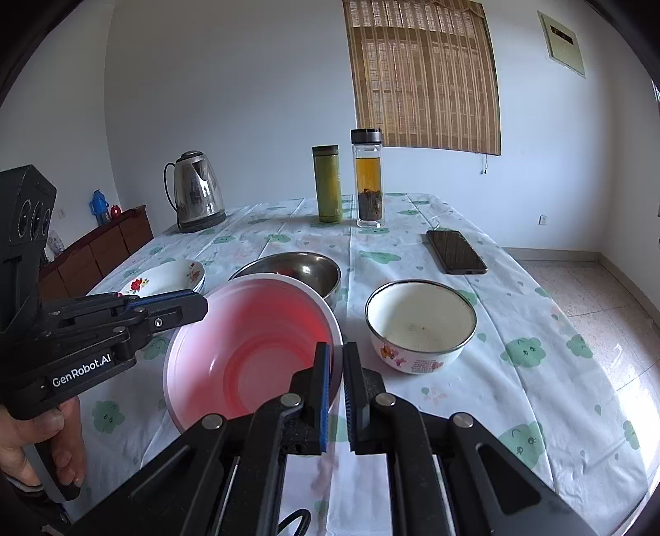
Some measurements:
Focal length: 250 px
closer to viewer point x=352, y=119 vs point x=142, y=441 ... point x=142, y=441
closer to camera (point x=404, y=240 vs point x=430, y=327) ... point x=430, y=327
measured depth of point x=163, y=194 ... 1.923 m
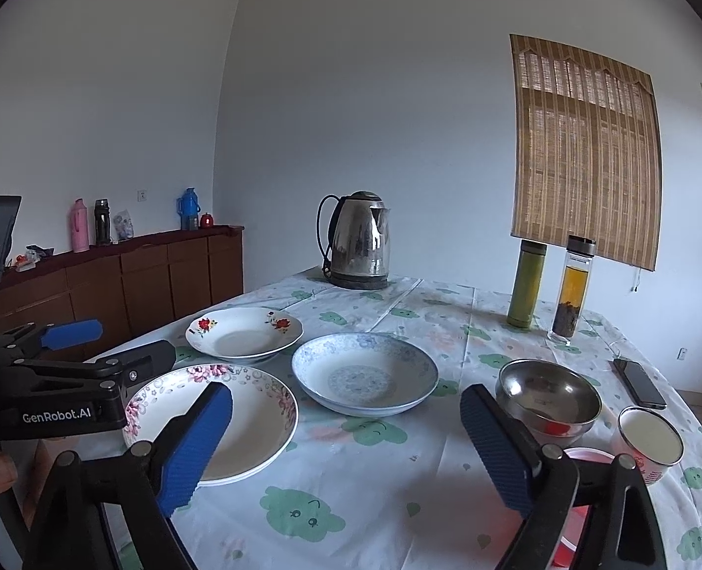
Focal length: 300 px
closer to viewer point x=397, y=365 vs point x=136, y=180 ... point x=397, y=365
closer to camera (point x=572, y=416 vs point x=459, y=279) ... point x=572, y=416
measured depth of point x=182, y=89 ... 1.974 m
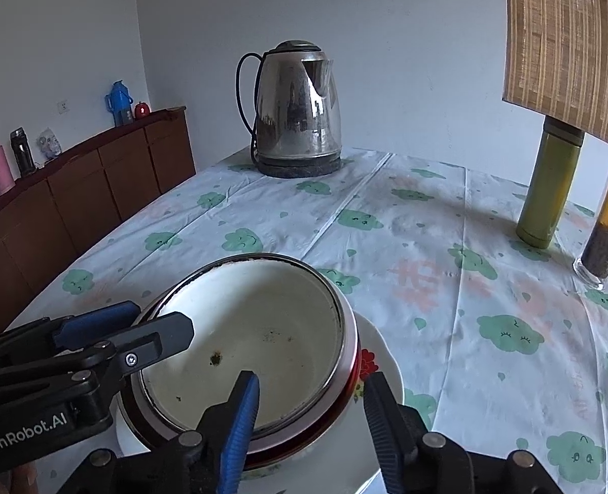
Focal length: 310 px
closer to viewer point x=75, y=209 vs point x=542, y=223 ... point x=542, y=223
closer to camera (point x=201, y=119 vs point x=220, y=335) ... point x=220, y=335
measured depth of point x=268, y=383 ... 0.167 m
